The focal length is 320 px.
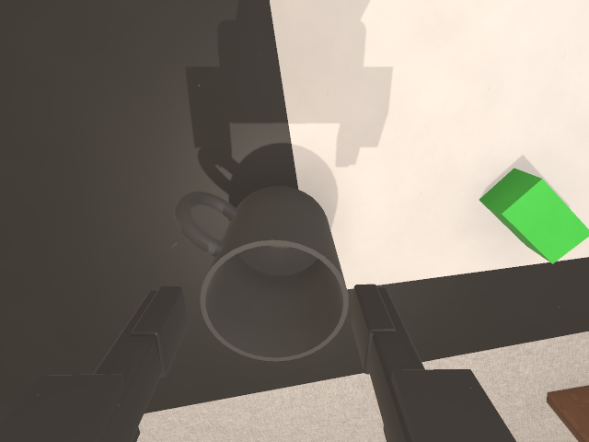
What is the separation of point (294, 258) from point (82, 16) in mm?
227

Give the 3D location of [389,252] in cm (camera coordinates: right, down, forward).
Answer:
(8.4, 2.8, 27.9)

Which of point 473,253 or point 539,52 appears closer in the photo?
point 539,52

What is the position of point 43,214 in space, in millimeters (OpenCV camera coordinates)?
(-206, -6, 262)

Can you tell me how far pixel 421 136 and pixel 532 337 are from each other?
24.5 cm

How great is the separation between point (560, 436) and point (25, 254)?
1914 mm

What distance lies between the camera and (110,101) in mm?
228

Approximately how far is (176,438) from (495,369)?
127.7cm

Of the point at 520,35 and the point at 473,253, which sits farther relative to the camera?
the point at 473,253

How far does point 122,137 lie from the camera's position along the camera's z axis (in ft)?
0.782

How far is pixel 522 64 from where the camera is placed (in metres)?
0.222

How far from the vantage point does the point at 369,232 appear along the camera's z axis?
27.1 centimetres

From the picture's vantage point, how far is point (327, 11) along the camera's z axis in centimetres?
20.8

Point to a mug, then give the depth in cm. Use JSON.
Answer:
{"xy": [270, 280], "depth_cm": 27.4}

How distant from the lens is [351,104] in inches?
9.08

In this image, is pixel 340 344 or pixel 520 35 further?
pixel 340 344

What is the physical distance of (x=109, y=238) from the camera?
0.271 meters

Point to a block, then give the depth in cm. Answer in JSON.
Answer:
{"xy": [536, 215], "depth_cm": 23.3}

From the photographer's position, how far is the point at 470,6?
20.8cm
